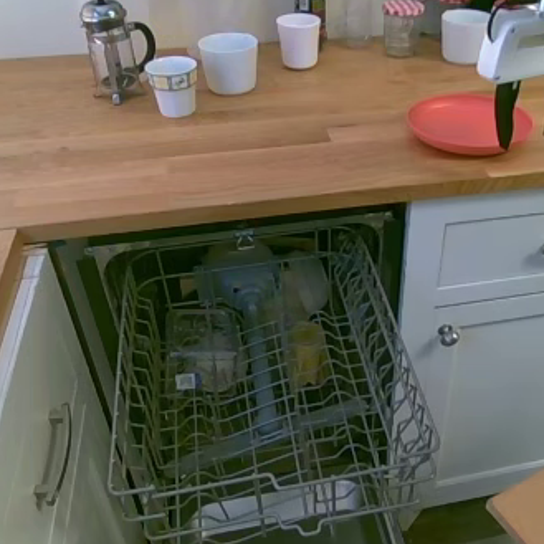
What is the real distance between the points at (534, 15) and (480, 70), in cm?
8.4
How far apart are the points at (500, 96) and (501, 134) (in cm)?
5.3
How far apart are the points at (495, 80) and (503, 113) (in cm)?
6.8
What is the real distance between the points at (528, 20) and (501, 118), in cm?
12.9
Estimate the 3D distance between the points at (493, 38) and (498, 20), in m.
0.020
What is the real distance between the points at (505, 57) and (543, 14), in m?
0.066
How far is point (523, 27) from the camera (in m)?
0.741
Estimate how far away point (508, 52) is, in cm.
75.0
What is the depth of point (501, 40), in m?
0.737
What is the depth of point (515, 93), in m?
0.801
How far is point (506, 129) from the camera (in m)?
0.832
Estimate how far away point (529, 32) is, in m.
0.750
